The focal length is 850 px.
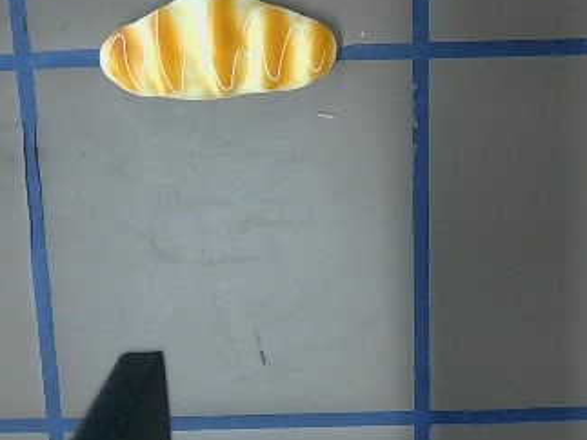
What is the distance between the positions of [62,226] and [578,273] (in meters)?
0.323

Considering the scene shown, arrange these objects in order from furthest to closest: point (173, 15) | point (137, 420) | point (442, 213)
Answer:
1. point (442, 213)
2. point (173, 15)
3. point (137, 420)

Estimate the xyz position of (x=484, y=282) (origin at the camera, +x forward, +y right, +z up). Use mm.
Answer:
(531, 120, -39)

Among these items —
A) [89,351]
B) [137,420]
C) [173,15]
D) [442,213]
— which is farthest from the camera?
[89,351]

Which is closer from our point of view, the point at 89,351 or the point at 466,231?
the point at 466,231

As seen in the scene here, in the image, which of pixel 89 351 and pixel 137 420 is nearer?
pixel 137 420

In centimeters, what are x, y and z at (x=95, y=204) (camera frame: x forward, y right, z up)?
(53.7, -12.2, 1.0)

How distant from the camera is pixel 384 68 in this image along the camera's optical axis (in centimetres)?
50.2

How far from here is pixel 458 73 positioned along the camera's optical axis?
1.640 feet

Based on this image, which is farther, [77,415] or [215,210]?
[77,415]

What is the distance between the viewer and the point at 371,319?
0.542 metres

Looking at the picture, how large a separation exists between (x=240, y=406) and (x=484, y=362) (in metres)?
0.159

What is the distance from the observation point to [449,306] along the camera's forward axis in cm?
53.6

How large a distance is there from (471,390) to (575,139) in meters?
0.174

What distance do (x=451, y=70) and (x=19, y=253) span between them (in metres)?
0.291

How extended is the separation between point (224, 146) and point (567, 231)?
8.60 inches

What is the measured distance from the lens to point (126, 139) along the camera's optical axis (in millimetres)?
525

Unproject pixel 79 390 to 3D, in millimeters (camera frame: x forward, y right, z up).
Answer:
(570, -137, -109)

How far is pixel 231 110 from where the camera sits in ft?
1.693

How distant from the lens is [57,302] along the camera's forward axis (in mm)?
556

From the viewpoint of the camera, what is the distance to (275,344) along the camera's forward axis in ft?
1.809

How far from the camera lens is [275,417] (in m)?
0.564

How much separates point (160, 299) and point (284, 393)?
10.0 cm
